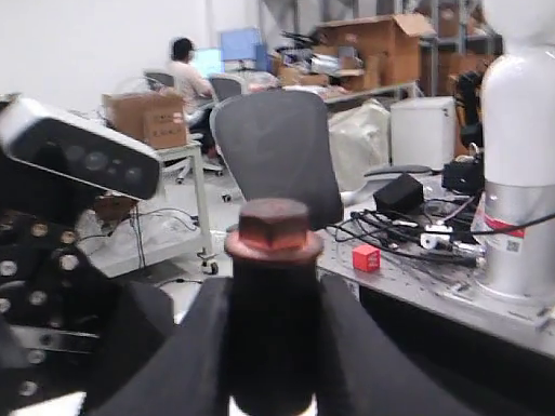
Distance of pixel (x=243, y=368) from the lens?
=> 0.10 metres.
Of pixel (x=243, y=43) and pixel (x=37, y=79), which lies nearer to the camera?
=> Pixel (x=37, y=79).
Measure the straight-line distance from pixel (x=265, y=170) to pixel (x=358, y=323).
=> 1.69 metres.
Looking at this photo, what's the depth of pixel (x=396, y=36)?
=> 4.38 metres.
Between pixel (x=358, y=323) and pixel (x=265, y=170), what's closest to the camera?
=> Pixel (x=358, y=323).
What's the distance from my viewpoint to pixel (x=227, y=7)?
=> 5.18 metres.
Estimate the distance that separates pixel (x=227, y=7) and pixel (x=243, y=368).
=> 5.50 metres.
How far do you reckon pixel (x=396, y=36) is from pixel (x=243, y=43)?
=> 1.46 metres.
